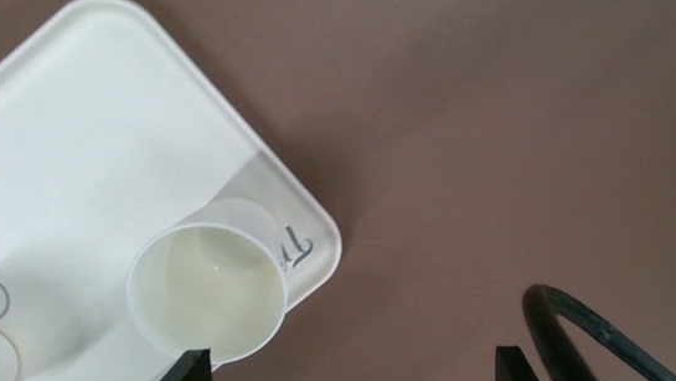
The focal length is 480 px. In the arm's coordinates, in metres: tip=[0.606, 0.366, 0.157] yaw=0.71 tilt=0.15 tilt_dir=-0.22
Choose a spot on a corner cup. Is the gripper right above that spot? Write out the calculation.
Corner cup: at (209, 295)
Spot straight below the gripper: (343, 212)
Error right in the image ~ -0.082 m
Error up in the image ~ -0.037 m
Image right, in the arm's axes = (cos(yaw), sin(yaw)) = (cos(0.71), sin(0.71)) = (0.758, 0.652)
Image up, in the arm's axes = (-sin(yaw), cos(yaw)) = (-0.652, 0.758)
Move = error right * image right + error up * image up = -0.082 * (0.758, 0.652) + (-0.037) * (-0.652, 0.758) = (-0.038, -0.082) m
Goal = tip + move = (0.606, 0.366) + (-0.038, -0.082) = (0.568, 0.284) m
Distance to move = sqrt((-0.038)**2 + (-0.082)**2) = 0.090 m
Lined up (within 0.02 m)? 0.090 >= 0.02, so no
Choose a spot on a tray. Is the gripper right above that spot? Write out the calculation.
Tray: at (97, 127)
Spot straight below the gripper: (343, 212)
Error right in the image ~ -0.145 m
Error up in the image ~ 0.061 m
Image right, in the arm's axes = (cos(yaw), sin(yaw)) = (cos(0.71), sin(0.71)) = (0.758, 0.652)
Image up, in the arm's axes = (-sin(yaw), cos(yaw)) = (-0.652, 0.758)
Move = error right * image right + error up * image up = -0.145 * (0.758, 0.652) + 0.061 * (-0.652, 0.758) = (-0.150, -0.048) m
Goal = tip + move = (0.606, 0.366) + (-0.150, -0.048) = (0.456, 0.318) m
Distance to move = sqrt((-0.150)**2 + (-0.048)**2) = 0.157 m
Lined up (within 0.02 m)? 0.157 >= 0.02, so no
